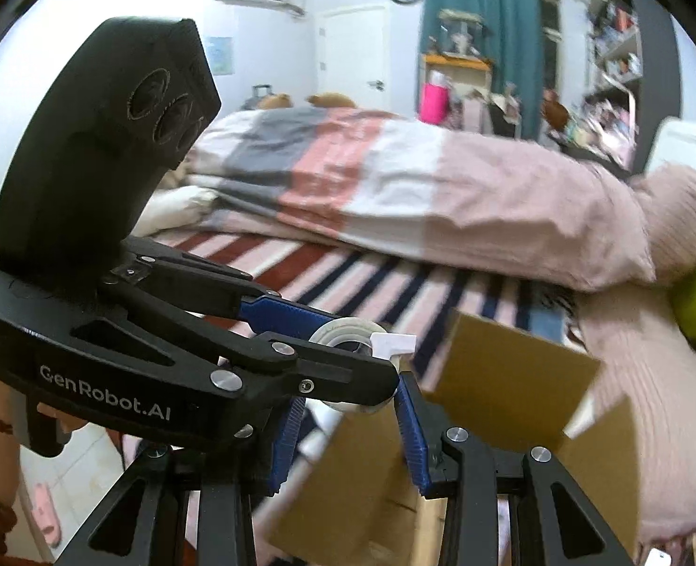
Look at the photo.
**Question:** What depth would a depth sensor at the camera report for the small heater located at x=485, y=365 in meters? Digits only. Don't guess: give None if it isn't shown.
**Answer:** None

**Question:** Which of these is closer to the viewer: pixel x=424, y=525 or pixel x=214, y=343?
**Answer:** pixel x=214, y=343

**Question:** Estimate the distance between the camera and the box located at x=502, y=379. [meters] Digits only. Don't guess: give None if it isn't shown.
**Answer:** 0.182

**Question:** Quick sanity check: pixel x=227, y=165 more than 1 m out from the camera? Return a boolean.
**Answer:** false

